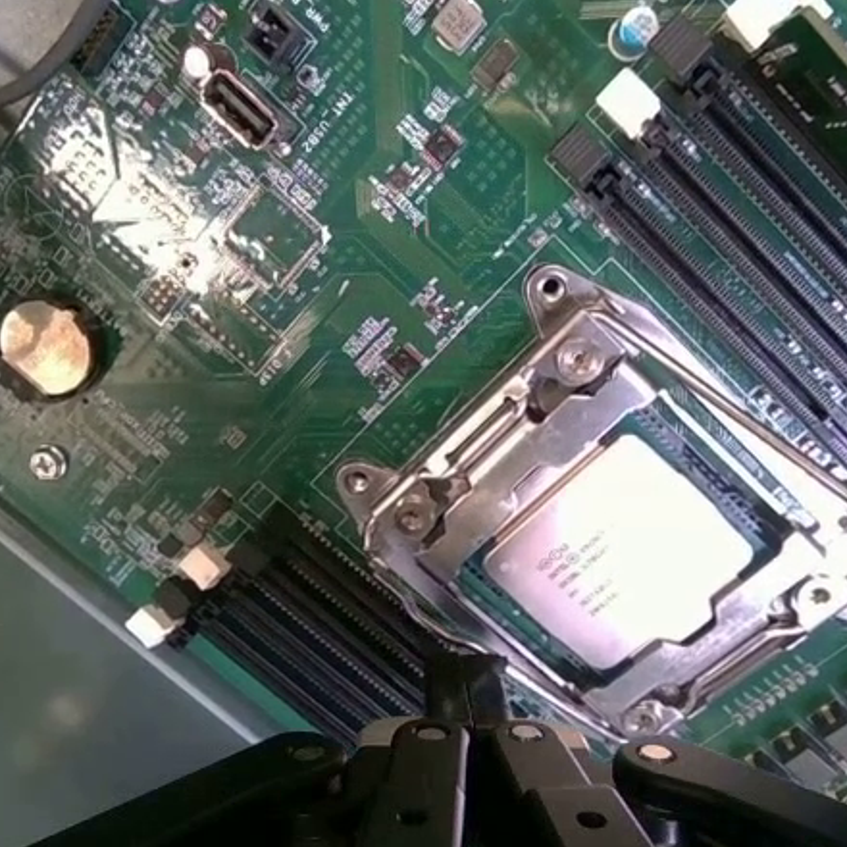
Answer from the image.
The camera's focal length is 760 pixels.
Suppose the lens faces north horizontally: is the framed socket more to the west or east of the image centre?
east
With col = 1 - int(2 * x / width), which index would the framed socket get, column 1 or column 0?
column 0
